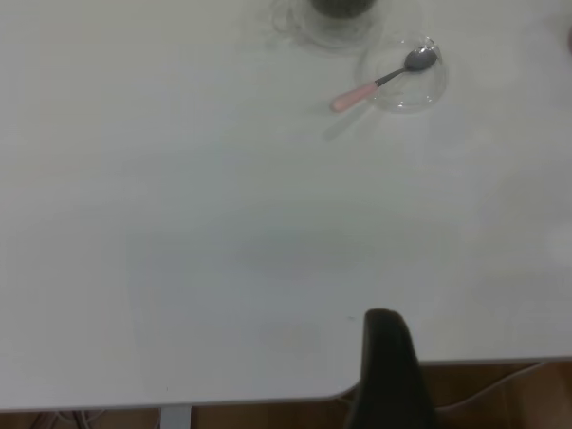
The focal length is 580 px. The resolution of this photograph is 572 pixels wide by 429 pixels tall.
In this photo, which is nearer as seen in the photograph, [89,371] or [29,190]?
[89,371]

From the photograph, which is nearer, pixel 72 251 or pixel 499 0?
pixel 72 251

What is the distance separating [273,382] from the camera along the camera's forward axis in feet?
1.477

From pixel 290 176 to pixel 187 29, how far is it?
204 mm

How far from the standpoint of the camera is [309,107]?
0.562m

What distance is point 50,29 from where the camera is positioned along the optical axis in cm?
61.0

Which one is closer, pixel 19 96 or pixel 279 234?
pixel 279 234

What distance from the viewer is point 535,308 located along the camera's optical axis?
471 mm

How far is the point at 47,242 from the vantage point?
0.505 m

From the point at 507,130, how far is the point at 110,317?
1.283 ft

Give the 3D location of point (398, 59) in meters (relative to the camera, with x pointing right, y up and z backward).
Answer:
(0.113, 0.155, -0.584)

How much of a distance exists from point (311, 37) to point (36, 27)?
0.286 meters

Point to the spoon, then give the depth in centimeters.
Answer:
(381,79), 57.2 centimeters

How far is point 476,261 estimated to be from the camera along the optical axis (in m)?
0.490

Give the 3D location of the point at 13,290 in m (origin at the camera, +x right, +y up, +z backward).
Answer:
(-0.225, -0.063, -0.487)

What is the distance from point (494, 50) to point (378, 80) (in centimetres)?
12.3

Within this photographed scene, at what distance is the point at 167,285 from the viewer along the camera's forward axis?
1.596ft

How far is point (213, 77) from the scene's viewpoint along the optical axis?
58.1 centimetres
